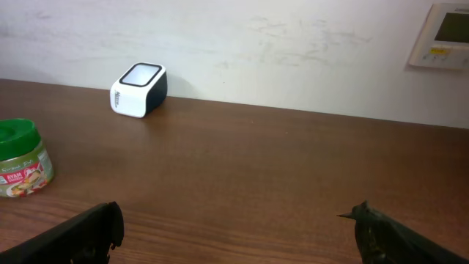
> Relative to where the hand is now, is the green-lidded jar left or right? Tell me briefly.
From what I can see, left.
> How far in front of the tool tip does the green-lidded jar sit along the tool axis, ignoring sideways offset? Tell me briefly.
17 cm more.
